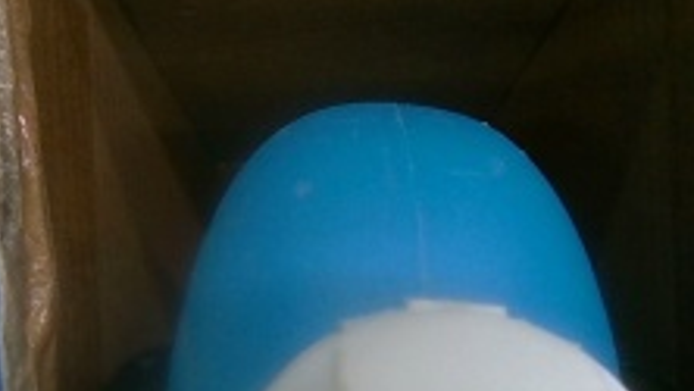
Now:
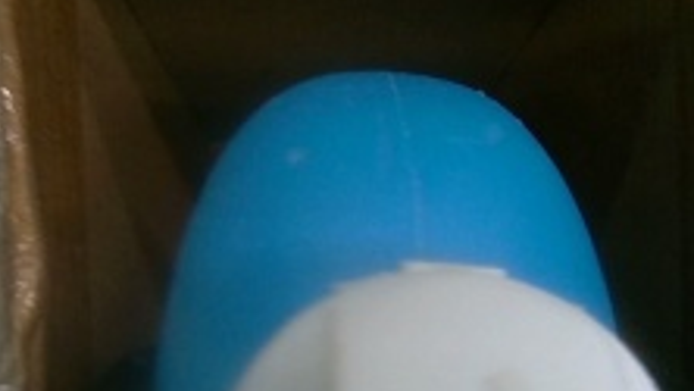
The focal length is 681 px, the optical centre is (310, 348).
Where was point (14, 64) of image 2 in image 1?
[29, 92]
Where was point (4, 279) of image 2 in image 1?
[19, 298]
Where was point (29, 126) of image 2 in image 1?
[43, 151]
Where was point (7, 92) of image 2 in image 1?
[23, 119]
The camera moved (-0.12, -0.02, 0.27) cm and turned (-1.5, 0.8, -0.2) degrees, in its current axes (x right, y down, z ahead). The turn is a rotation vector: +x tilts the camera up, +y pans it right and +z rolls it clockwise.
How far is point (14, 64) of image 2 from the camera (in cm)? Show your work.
Match in image 1: (29, 92)
Lens distortion: small
Without the rotation = (29, 92) rotated by (1.5, -0.8, 0.2) degrees = (16, 69)
Shift in y = 69 - 64 = 5 px, too small to triangulate
Depth ≈ 7.8 cm
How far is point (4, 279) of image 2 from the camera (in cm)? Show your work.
Match in image 1: (19, 298)
Lens distortion: small
Without the rotation = (19, 298) rotated by (1.5, -0.8, 0.2) degrees = (7, 279)
Shift in x = 7 - 4 = 3 px, too small to triangulate
Depth ≈ 7.8 cm
